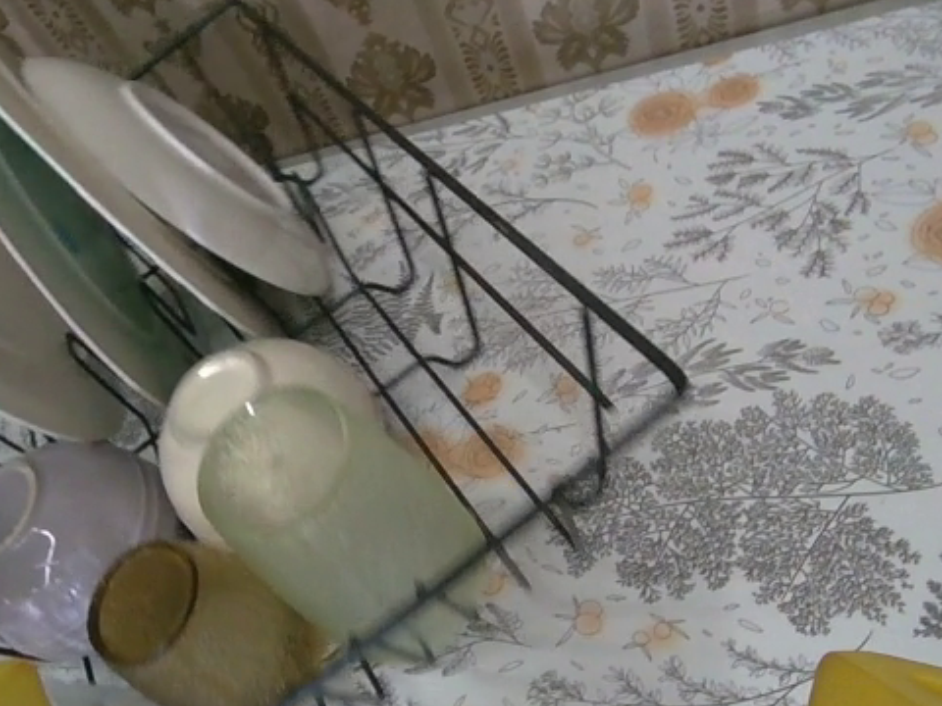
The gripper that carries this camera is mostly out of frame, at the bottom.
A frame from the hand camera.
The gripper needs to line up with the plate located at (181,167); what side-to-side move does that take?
Approximately 10.1 cm to the left.

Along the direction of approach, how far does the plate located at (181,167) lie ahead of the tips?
That'd be 27.1 cm.

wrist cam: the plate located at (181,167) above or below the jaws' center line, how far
Target offset 2.4 cm up.

